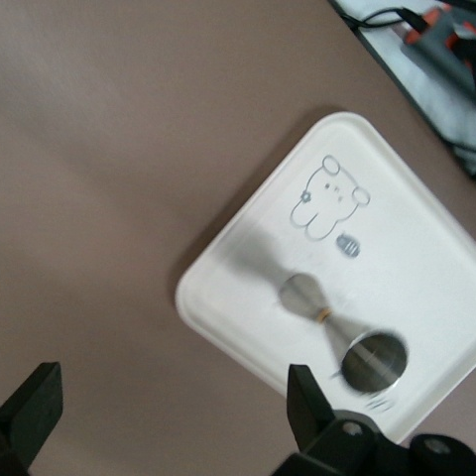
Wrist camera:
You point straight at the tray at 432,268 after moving 0.236 m right and 0.019 m up.
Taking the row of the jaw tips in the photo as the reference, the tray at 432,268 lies above it.
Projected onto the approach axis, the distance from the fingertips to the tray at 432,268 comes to 0.206 m.
